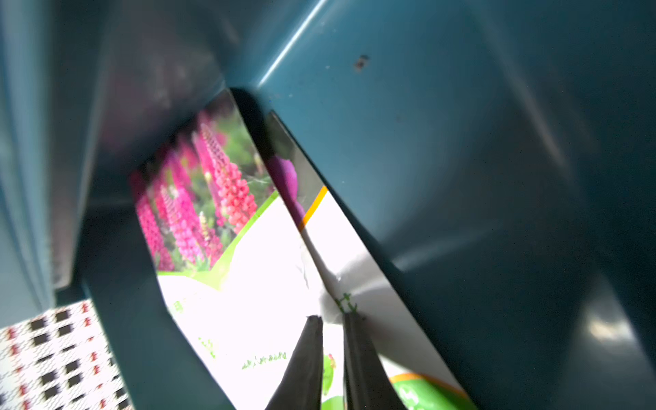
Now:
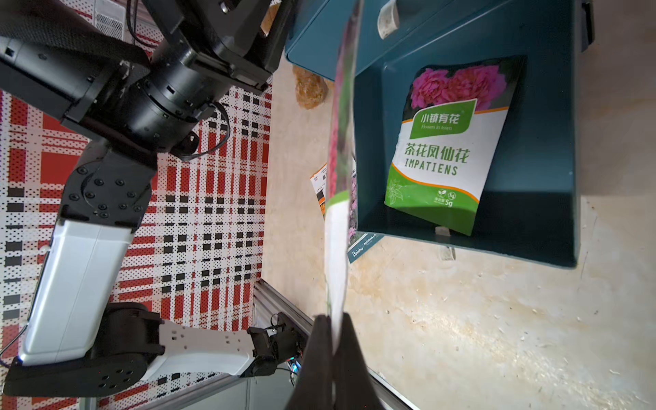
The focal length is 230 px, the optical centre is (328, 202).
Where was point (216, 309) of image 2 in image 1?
out of view
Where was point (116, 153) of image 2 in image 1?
moved
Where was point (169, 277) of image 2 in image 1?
out of view
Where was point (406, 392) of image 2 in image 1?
out of view
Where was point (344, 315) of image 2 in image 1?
moved
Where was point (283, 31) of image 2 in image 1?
moved
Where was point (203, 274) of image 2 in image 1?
out of view
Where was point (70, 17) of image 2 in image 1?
moved
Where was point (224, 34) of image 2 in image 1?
out of view
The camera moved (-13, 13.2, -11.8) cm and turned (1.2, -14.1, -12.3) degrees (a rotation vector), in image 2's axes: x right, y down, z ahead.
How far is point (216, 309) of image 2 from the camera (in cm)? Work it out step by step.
Match in image 1: out of view, so can't triangulate
Depth ≈ 77.8 cm
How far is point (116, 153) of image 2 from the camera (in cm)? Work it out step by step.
Match in image 1: it moved, so can't triangulate
Depth ≈ 20.1 cm
